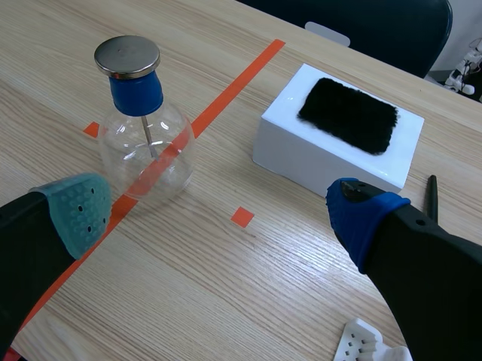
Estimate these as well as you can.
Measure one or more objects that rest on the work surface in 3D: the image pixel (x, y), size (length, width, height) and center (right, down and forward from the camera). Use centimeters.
clear glass bottle: [146, 143]; [7.5, 7.2, 15.5]; [-8.9, -3.8, 27.4] cm
white box: [288, 147]; [15.2, 11.1, 8.2]; [10.9, -4.5, 34.4] cm

